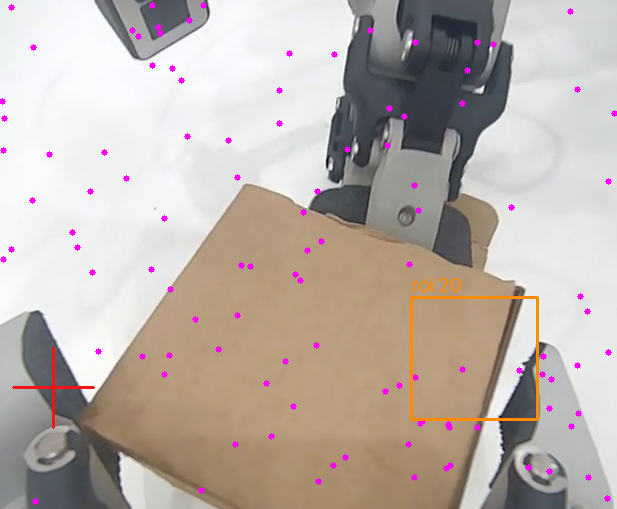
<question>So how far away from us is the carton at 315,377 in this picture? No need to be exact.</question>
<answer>roughly 10 centimeters</answer>
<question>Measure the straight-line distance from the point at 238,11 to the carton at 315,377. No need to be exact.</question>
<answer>roughly 34 centimeters</answer>
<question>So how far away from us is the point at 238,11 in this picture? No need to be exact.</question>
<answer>roughly 36 centimeters</answer>
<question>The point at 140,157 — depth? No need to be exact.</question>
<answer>roughly 26 centimeters</answer>
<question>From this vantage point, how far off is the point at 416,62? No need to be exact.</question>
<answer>roughly 12 centimeters</answer>
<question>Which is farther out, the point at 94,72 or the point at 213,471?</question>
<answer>the point at 94,72</answer>
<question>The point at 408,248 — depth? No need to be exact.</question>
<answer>roughly 12 centimeters</answer>
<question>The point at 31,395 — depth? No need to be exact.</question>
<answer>roughly 8 centimeters</answer>
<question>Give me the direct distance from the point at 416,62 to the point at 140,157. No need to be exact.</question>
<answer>roughly 19 centimeters</answer>
